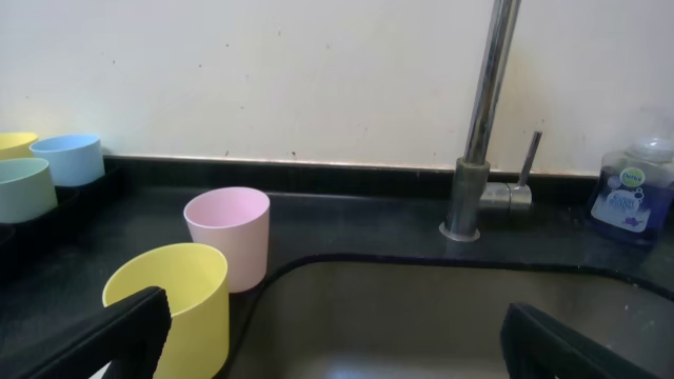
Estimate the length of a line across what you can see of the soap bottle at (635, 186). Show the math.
True span ≈ 12.4 cm
Opposite edges: (618, 239), (651, 139)
Apparent span = √((651 - 618)² + (239 - 139)²) = 105 px
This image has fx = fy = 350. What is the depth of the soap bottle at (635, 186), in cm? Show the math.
Depth = focal length × true span / apparent span = 350 × 12.4 / 105 = 41.3 cm
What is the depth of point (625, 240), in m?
0.42
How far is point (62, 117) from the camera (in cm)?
52.3
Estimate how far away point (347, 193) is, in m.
0.52
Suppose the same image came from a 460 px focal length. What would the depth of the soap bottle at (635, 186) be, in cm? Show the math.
Depth = focal length × true span / apparent span = 460 × 12.4 / 105 = 54.3 cm
